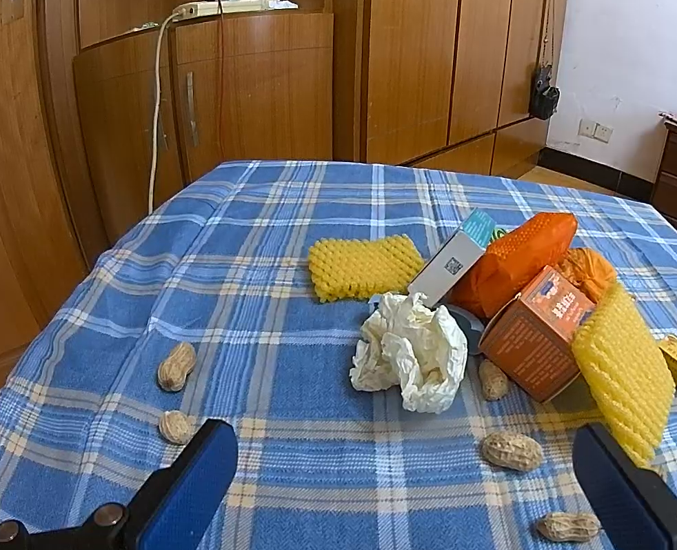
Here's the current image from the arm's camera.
Which is nearer to us in this shot, the crumpled tissue at (413, 350) or the peanut at (567, 526)? The peanut.
What depth does the camera see the spot at pixel (393, 330) at (cm)? Roughly is fine. Roughly 20 cm.
Can you tell how far the spot at pixel (114, 513) is from the camera (cm)? Roughly is fine. Roughly 7 cm.
What's the depth of the spot at pixel (451, 44) in this frame (cm)? Roughly is fine. Roughly 104 cm.
I'd like the distance from the camera to the spot at pixel (613, 488). (in cm) Roughly is fine. Roughly 7 cm.
Q: distance between the crumpled tissue at (413, 350) and the peanut at (567, 526) (cm)? Roughly is fine. Roughly 11 cm.
distance from camera to the spot at pixel (254, 261) (cm)? Roughly is fine. Roughly 32 cm.
For this image, determine the depth of the spot at pixel (258, 303). (in cm) Roughly is fine. Roughly 28 cm.
